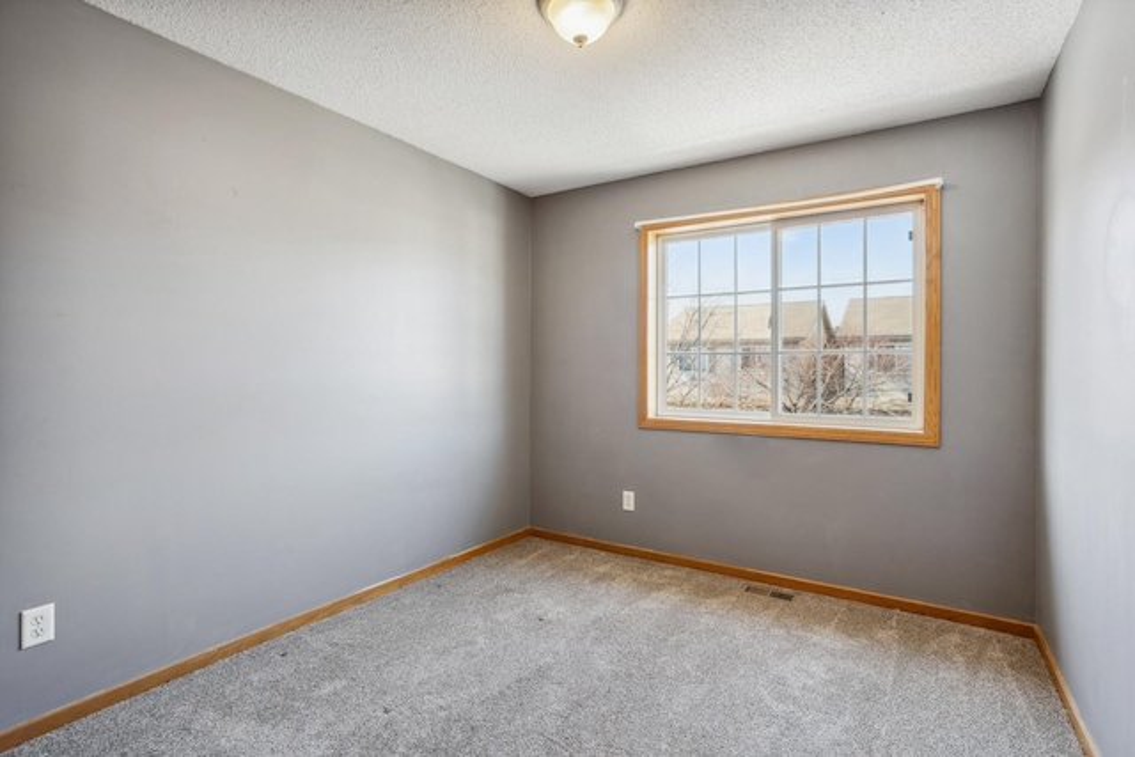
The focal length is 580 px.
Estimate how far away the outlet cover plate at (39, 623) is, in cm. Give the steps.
Endpoints: (54, 603), (20, 648)
Actual span ≈ 18.0 cm
Span in the image = √((54 - 20)² + (648 - 603)²) = 56 px
Depth = focal length × actual span / span in the image = 580 × 18.0 / 56 = 186.4 cm
